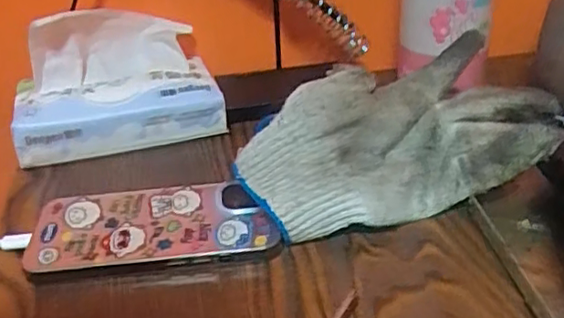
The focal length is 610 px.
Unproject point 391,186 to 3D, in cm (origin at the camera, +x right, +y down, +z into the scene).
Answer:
(6.2, 1.6, 34.5)

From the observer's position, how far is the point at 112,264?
1.101 feet

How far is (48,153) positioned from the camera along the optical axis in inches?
16.70

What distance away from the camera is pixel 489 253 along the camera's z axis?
1.087 ft

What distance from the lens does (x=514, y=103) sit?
360 mm

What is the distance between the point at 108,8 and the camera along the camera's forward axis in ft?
1.42

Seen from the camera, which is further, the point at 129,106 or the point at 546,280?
the point at 129,106

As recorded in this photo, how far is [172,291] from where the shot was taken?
328 mm

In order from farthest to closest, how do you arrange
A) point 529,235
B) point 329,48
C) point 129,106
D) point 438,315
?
point 329,48 > point 129,106 > point 529,235 > point 438,315

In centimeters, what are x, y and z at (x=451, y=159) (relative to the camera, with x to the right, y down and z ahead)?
(9.9, 0.0, 35.6)

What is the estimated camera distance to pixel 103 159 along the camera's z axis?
1.443ft

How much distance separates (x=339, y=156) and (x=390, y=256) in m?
0.06

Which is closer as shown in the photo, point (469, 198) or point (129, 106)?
point (469, 198)

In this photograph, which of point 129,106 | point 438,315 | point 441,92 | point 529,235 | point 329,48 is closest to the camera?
point 438,315

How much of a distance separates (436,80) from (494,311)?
0.14 metres

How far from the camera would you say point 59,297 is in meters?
0.33

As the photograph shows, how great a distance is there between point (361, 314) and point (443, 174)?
0.10 metres

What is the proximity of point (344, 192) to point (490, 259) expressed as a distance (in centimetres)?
8.6

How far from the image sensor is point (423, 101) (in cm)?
36.3

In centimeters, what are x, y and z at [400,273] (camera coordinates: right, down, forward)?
(6.2, 6.1, 32.2)

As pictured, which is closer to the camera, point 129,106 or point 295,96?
point 295,96

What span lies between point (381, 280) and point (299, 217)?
55 millimetres

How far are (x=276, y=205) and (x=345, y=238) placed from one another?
0.05 m
